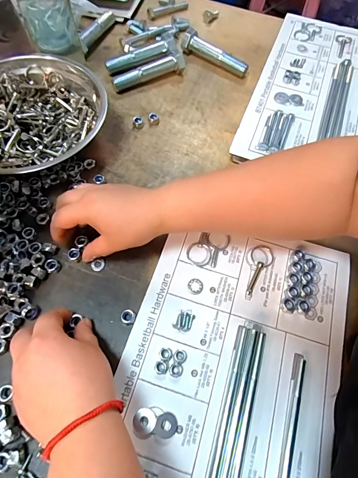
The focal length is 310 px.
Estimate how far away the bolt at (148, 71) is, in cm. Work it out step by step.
Edge pixels: (112, 84), (184, 61)
Actual size ≈ 12.5 cm
Size in pixels = √((184 − 112)² + (84 − 61)²) = 76 px
Depth = focal length × actual size ÷ size in pixels = 310 × 12.5 ÷ 76 = 51.0 cm
